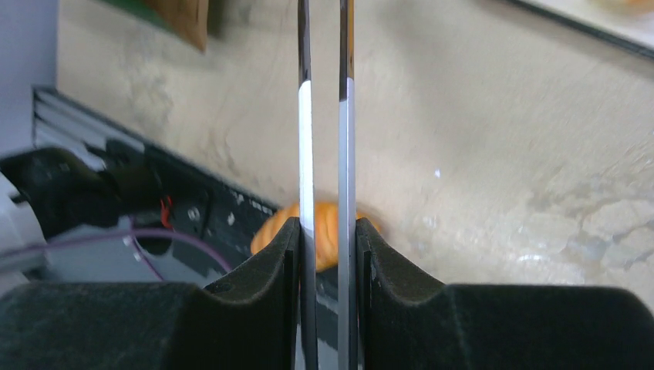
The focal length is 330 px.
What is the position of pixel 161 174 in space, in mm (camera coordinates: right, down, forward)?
(-219, -19, 423)

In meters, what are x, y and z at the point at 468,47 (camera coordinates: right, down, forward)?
(0.105, -0.111, 0.258)

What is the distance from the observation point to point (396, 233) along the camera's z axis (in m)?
0.31

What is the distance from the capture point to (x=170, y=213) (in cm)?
42.9

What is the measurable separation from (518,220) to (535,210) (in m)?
0.01

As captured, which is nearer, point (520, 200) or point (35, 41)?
point (520, 200)

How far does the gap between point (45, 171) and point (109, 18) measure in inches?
9.45

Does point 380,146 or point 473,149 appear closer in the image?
point 473,149

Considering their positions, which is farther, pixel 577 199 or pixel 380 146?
pixel 380 146

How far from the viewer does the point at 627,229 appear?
234 millimetres

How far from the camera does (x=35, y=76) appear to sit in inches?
20.24

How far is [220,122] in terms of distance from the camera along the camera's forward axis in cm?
38.0

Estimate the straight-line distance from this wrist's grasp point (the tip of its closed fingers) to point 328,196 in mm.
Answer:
186

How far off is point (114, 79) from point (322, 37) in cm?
31.9

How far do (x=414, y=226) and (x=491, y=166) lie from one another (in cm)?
8.3

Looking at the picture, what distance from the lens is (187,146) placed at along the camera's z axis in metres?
0.41

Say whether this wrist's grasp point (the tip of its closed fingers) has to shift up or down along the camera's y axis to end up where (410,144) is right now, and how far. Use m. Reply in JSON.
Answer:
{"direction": "up", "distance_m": 0.055}

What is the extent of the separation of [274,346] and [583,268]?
273 mm

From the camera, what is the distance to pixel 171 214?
16.86 inches

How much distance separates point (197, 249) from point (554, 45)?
42.1 cm

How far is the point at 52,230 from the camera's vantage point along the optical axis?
313 mm

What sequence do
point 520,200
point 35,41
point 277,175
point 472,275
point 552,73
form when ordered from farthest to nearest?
point 35,41 > point 277,175 > point 472,275 > point 520,200 > point 552,73

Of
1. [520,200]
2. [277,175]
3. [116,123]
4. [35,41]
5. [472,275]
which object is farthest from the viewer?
[35,41]

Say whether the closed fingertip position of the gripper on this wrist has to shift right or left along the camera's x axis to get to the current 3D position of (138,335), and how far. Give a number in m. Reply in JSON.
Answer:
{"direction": "left", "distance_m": 0.017}

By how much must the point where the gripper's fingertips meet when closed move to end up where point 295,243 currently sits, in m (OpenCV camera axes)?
(-0.011, 0.002, -0.037)

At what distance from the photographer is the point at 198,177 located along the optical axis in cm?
40.3

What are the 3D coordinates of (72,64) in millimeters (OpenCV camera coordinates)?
(-383, -185, 483)
